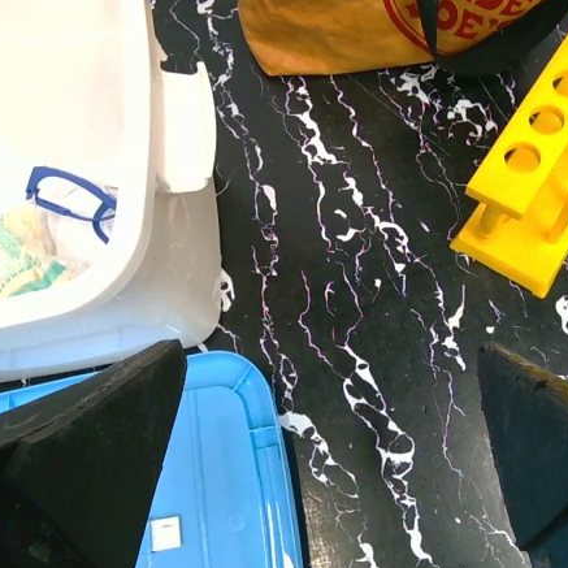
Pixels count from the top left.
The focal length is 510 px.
**Question:** The blue lid, left or right of the fingertips, and how much? I need it in inches. Use signs: + is right.
**Answer:** -2.9

**Question:** By how much, and which way, is the yellow rack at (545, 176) off to the side of the gripper? I need it in inches. Count right as positive.
**Answer:** +5.1

